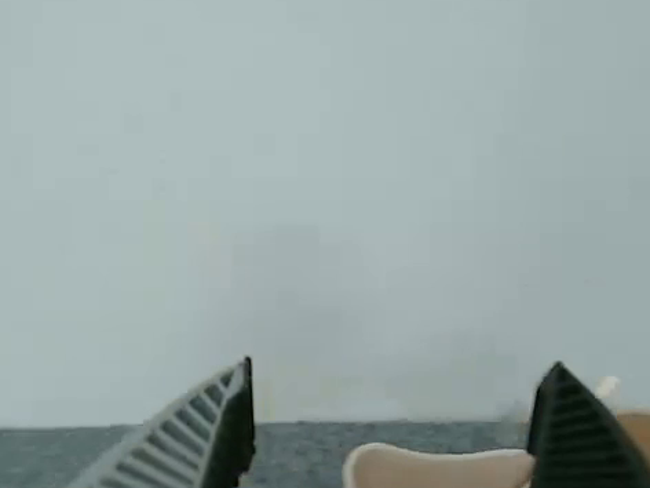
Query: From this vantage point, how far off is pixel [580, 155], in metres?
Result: 0.372m
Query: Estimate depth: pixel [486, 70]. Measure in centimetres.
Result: 33.5cm
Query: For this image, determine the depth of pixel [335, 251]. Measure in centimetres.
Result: 37.4cm
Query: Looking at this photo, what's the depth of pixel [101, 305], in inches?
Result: 14.3in
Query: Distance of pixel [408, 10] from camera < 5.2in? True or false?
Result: false
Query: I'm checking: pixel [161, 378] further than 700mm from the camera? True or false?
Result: false
